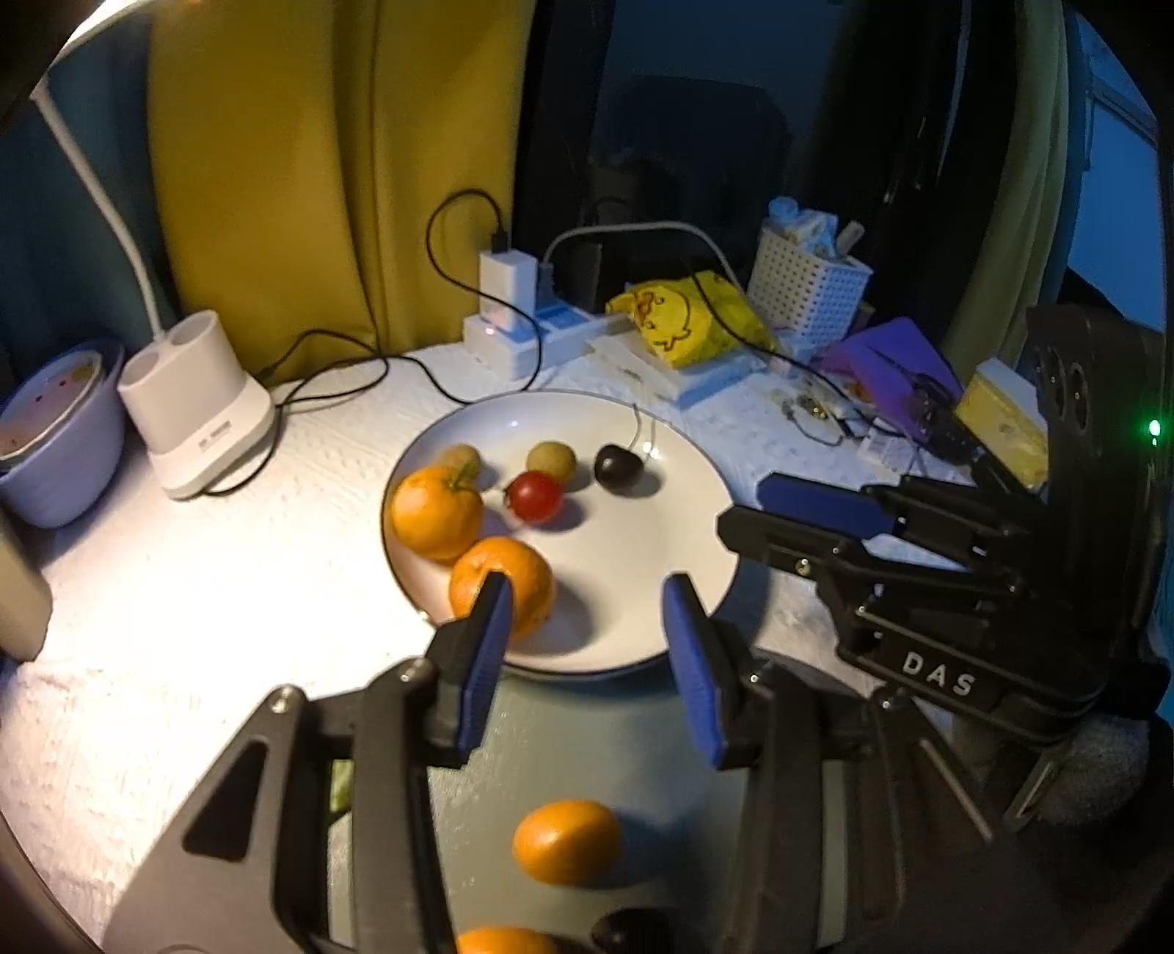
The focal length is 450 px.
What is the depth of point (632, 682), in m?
0.179
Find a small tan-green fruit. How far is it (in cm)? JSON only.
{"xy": [552, 459], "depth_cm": 23.5}
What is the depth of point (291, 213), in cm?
20.8
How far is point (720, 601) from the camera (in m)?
0.182
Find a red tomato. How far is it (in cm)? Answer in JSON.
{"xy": [536, 494], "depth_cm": 21.8}
